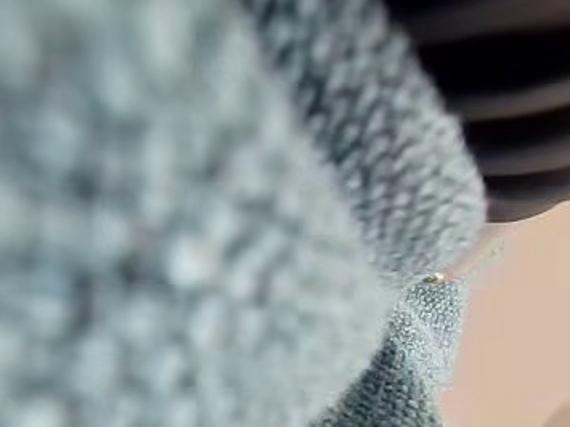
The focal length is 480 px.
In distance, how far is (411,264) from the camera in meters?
0.081

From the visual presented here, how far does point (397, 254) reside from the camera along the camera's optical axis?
78 millimetres

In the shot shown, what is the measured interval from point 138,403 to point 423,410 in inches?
2.03

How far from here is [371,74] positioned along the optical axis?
7.0 centimetres

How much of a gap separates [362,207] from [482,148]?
0.020 meters

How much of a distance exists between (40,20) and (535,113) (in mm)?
62

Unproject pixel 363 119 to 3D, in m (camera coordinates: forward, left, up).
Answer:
(0.073, -0.011, 0.013)

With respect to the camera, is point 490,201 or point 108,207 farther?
point 490,201

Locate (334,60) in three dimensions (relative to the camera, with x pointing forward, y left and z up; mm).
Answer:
(68, -6, 19)

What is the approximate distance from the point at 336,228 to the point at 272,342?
0.017m

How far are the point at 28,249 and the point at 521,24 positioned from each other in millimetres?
63

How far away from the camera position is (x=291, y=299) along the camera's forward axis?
2.47 inches

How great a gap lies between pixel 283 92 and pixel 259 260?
21 millimetres

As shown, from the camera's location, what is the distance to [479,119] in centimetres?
7.4

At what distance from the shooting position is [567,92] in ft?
0.236

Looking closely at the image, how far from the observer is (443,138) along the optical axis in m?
0.074

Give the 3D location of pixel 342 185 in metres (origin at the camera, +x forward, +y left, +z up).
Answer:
(0.070, -0.008, 0.004)

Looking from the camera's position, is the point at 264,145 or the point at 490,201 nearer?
the point at 264,145

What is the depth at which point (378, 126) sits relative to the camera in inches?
2.90

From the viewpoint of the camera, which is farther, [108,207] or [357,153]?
[357,153]

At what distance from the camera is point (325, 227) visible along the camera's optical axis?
0.213 ft
